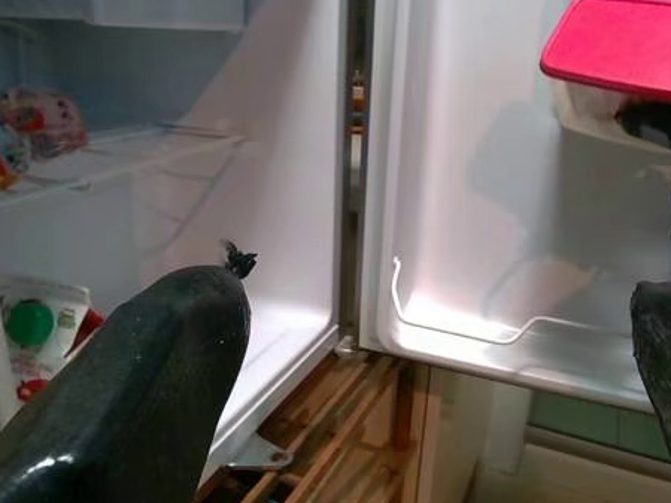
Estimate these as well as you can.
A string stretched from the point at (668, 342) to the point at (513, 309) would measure forty-seven centimetres.
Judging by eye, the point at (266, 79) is fifty-seven centimetres from the camera.
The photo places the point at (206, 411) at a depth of nine centimetres.
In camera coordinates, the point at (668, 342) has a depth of eight centimetres.
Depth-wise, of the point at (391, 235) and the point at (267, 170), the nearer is the point at (391, 235).
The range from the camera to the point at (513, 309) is fifty-three centimetres.
